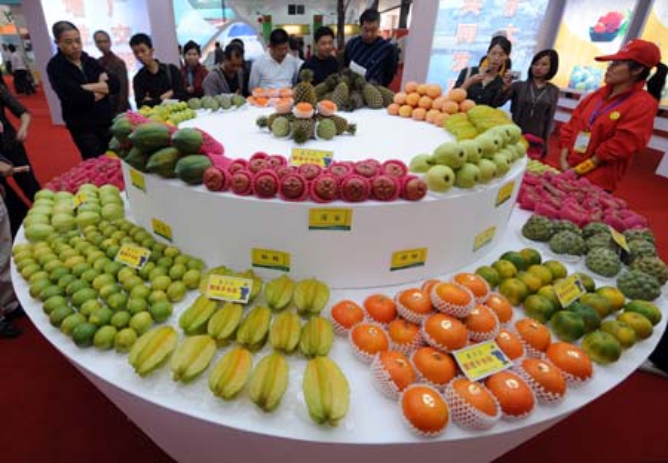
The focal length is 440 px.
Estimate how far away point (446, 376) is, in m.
0.762
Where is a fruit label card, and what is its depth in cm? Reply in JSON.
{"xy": [481, 359], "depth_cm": 78.4}
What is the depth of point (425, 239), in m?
0.983
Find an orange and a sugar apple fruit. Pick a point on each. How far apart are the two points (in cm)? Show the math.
Orange: at (425, 408), depth ≈ 69.5 cm
Sugar apple fruit: at (639, 285), depth ≈ 101.8 cm
Difference across the image ≈ 58.2 cm
Depth difference = 101.8 - 69.5 = 32.3 cm
Total distance = √(difference across the image² + depth difference²) = √(58.2² + 32.3²) = 66.6 cm
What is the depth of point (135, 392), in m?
0.763
